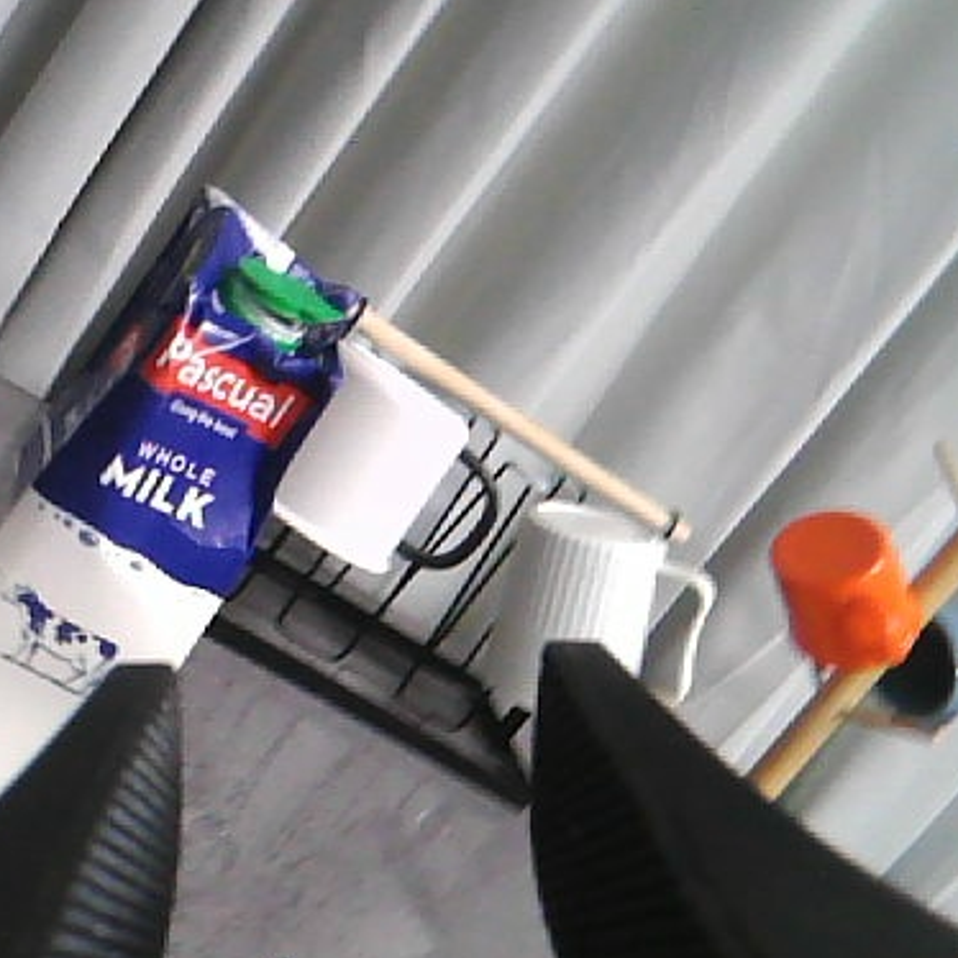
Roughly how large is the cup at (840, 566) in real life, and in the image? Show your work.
True span ≈ 9.4 cm
Endpoints: (824, 512), (870, 667)
Span in pixels = √((870 - 824)² + (667 - 512)²) = 162 px
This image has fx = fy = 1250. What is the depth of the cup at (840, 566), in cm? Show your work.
Depth = focal length × true span / span in pixels = 1250 × 9.4 / 162 = 72.5 cm
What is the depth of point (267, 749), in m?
0.56
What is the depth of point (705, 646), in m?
0.94
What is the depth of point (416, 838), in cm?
58.0
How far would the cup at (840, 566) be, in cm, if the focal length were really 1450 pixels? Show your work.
Depth = focal length × true span / span in pixels = 1450 × 9.4 / 162 = 84.1 cm
